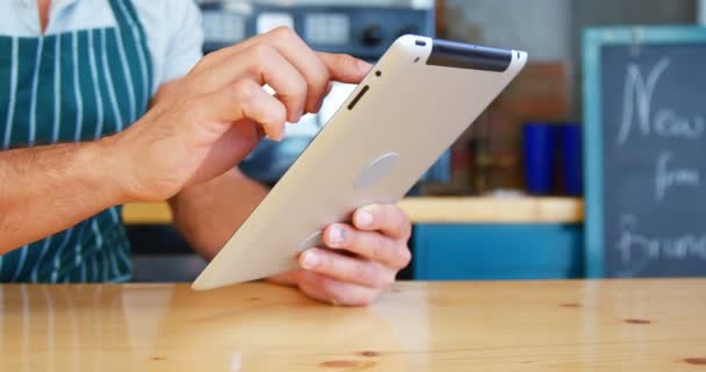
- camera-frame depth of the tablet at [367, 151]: 34.0 inches
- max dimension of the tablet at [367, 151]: 10.0 inches
